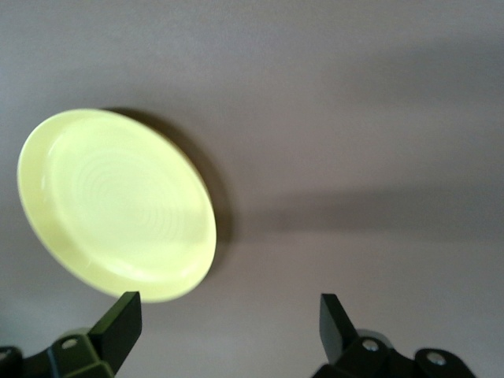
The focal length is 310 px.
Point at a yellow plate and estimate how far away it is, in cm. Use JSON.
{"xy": [116, 201], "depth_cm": 27.1}
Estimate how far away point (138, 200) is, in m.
0.27
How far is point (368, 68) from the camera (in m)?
0.19
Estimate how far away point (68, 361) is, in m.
0.10
